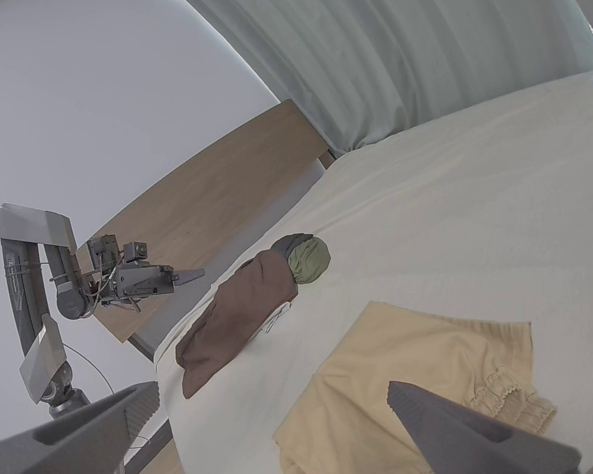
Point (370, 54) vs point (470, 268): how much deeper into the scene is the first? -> approx. 26.3 in
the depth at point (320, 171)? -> approx. 58.8 in
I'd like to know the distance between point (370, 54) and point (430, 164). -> approx. 27.4 in
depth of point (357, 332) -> approx. 12.3 in
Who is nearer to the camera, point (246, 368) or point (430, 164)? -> point (246, 368)
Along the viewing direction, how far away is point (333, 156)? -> approx. 59.8 in
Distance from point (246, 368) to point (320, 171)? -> approx. 49.9 in
